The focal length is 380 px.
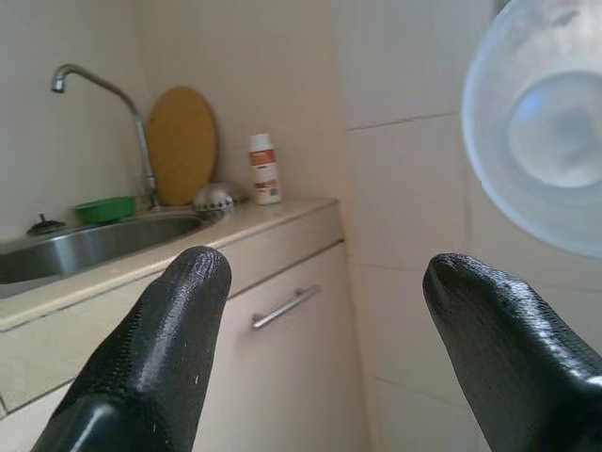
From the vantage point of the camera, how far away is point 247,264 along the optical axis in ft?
1.871

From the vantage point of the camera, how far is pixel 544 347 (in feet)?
0.198

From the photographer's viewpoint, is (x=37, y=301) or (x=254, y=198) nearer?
(x=37, y=301)

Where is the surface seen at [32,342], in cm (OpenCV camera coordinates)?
(-25.9, 11.2, 36.2)

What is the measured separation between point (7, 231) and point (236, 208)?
1.675 ft

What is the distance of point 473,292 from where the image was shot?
0.078 m

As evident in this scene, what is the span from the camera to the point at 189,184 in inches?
37.22

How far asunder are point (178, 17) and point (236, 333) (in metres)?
0.754

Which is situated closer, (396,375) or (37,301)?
(37,301)

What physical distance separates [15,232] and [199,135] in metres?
0.459

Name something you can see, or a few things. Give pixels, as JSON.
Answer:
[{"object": "round wooden board", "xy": [180, 142]}, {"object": "bowl", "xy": [546, 131]}]

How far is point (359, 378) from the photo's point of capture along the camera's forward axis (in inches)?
34.21

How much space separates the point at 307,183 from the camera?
31.60 inches

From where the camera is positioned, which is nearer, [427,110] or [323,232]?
[427,110]

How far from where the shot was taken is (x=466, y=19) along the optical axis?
0.521m

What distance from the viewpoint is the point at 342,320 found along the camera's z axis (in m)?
0.804

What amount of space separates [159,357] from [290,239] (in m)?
0.581

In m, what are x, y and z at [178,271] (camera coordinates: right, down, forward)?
(-0.028, 0.010, 0.084)
